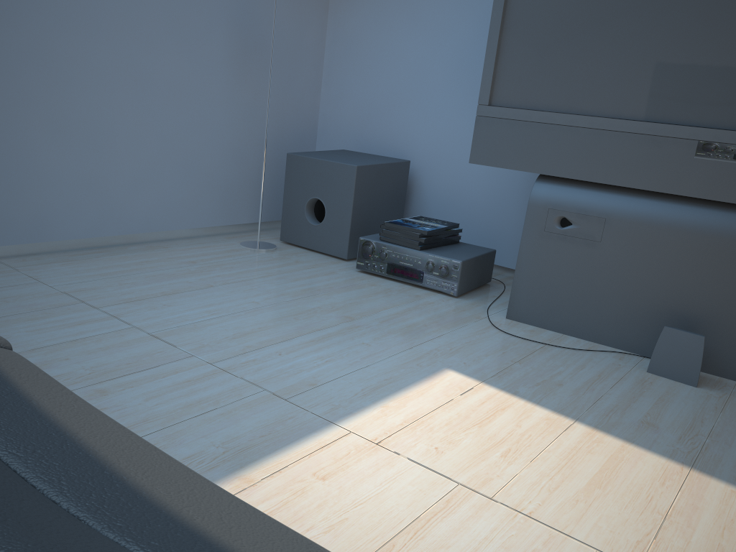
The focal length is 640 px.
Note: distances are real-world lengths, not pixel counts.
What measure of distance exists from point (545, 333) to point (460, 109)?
3.93 feet

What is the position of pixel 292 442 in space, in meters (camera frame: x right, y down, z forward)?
(-0.14, 0.32, 1.23)

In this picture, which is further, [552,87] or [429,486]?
[552,87]

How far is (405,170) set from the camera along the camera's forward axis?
9.52ft

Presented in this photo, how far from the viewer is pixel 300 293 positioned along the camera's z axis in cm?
219

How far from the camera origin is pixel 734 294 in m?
1.81

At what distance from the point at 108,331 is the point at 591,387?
50.0 inches

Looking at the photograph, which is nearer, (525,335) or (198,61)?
(525,335)

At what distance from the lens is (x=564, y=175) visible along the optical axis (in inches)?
80.4

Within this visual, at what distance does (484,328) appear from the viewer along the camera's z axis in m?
2.04

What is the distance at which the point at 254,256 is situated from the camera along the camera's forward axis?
103 inches

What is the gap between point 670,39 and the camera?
1839 mm

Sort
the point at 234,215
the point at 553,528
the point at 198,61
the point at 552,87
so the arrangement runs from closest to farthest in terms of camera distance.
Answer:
the point at 553,528, the point at 552,87, the point at 198,61, the point at 234,215

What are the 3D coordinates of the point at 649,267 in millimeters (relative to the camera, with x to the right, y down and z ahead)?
(848, -25, 1921)

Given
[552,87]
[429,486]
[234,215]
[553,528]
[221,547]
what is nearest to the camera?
[221,547]

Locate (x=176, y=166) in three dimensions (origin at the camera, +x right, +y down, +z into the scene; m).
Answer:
(-0.80, -0.46, 2.67)

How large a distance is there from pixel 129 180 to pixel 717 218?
6.80 feet

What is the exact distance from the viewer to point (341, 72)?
3170 mm

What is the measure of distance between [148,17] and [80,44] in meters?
0.30

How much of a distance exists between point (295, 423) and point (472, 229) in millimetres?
1749

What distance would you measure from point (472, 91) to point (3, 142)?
1.82 meters

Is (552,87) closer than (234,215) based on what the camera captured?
Yes

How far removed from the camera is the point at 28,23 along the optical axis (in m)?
2.08
